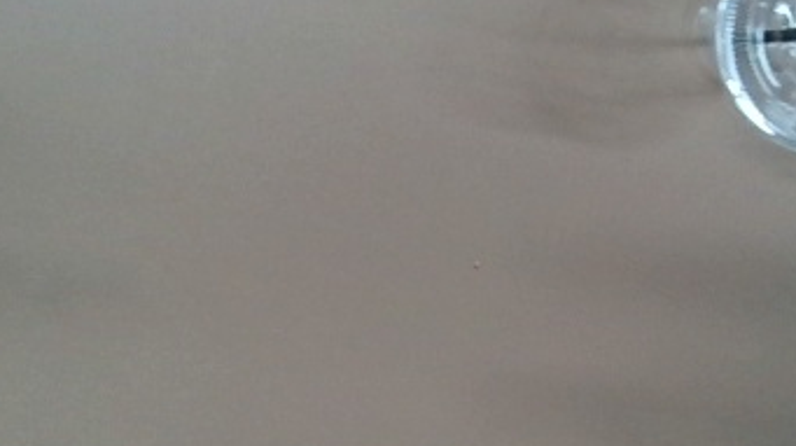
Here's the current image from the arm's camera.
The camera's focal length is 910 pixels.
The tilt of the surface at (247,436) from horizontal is 0°.
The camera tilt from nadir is 14°.
